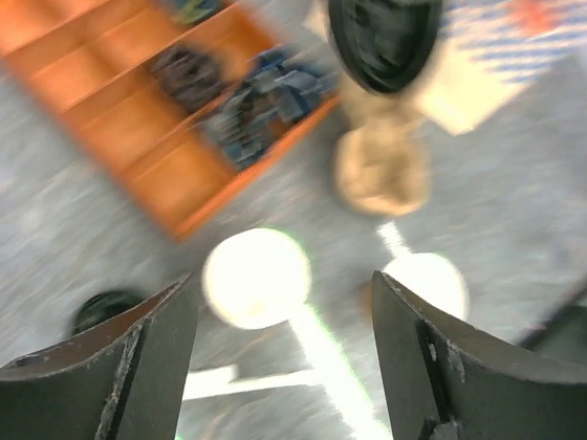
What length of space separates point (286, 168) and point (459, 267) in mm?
267

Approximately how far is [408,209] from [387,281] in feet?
1.225

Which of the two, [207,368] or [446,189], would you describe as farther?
[446,189]

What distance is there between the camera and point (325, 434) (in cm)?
43.9

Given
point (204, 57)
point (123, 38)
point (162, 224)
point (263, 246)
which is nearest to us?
point (263, 246)

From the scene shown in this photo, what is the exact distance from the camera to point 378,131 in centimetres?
50.8

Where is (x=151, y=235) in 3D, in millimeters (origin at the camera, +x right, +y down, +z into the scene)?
(-157, 17, 451)

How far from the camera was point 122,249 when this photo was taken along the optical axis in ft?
1.436

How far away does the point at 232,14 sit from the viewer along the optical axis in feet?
1.714

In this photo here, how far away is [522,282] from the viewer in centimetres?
57.3

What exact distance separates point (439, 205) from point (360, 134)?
163 millimetres

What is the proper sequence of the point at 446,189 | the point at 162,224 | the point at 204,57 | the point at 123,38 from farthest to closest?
1. the point at 446,189
2. the point at 123,38
3. the point at 204,57
4. the point at 162,224

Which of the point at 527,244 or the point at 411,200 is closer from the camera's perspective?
the point at 411,200

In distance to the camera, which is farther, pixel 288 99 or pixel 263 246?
pixel 288 99

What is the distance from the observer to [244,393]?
0.428 metres

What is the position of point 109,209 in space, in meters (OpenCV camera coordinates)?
(-0.202, -0.012, 0.447)

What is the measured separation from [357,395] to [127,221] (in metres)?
0.324

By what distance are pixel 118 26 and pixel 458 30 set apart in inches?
16.44

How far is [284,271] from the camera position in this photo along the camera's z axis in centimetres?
38.5

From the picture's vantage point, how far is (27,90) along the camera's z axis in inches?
18.13

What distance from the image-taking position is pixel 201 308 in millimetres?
442

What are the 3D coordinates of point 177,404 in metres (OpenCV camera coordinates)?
(-0.035, 0.055, 0.120)

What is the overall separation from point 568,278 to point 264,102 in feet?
1.662
